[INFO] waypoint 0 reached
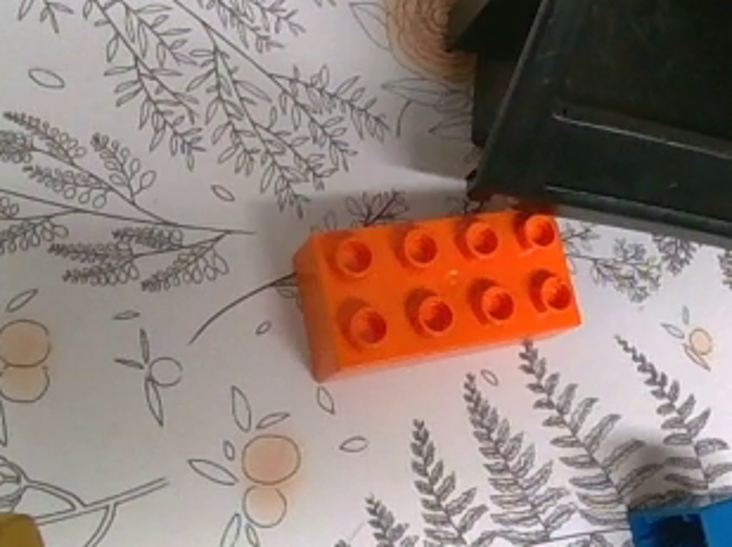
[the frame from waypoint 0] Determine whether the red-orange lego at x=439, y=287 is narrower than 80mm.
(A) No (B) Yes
B
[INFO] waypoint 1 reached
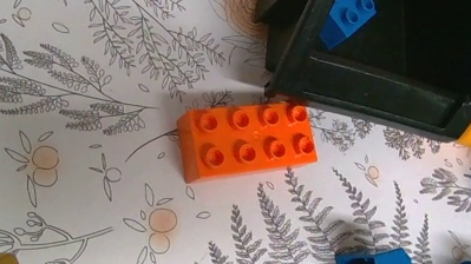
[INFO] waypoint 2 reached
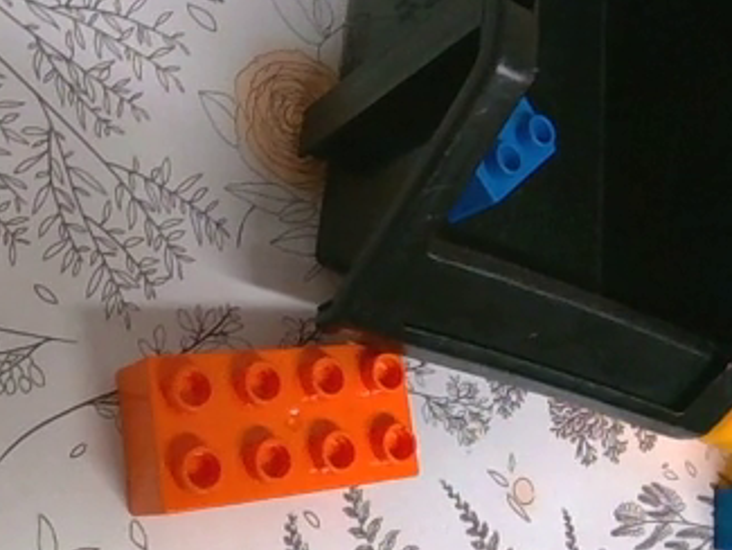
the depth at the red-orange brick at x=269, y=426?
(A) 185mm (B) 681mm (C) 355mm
A
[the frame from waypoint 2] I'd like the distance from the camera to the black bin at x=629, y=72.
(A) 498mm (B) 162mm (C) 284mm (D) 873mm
C
